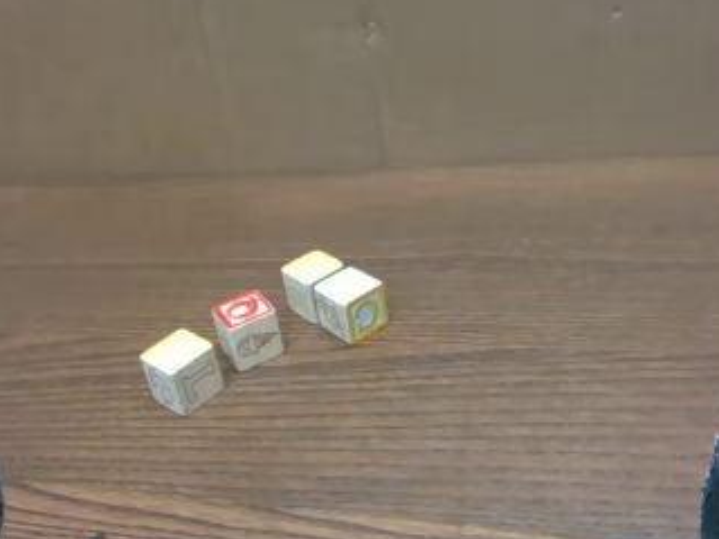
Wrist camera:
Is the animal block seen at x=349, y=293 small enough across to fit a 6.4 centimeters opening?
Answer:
Yep.
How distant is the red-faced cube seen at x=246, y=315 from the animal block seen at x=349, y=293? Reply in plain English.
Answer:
It's about 6.1 centimeters.
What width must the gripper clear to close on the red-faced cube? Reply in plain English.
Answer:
Best guess: 3.3 centimeters.
